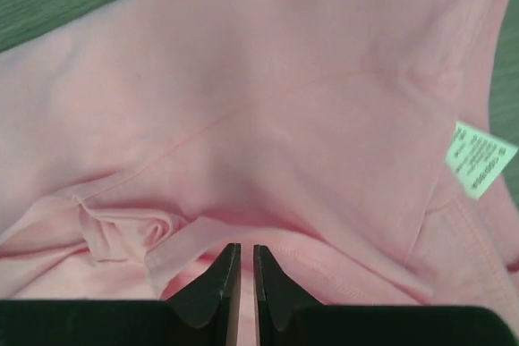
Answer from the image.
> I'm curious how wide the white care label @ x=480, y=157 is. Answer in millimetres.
28 millimetres
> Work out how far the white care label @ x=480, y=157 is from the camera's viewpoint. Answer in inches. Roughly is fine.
7 inches
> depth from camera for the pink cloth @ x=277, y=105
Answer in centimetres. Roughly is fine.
18 centimetres
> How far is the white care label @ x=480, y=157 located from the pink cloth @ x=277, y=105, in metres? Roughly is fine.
0.10 metres
